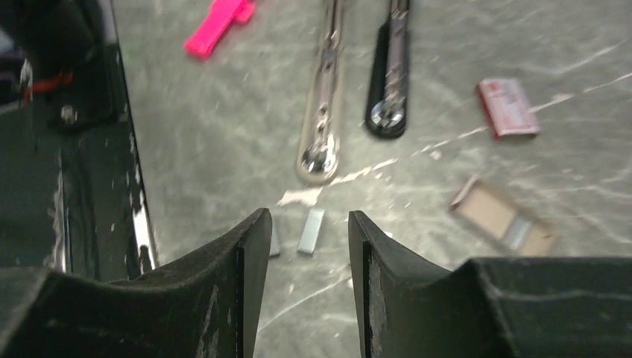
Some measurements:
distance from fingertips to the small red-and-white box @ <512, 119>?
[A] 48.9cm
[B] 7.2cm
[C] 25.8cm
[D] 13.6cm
C
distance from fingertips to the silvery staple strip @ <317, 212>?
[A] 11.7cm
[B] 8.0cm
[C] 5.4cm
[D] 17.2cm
A
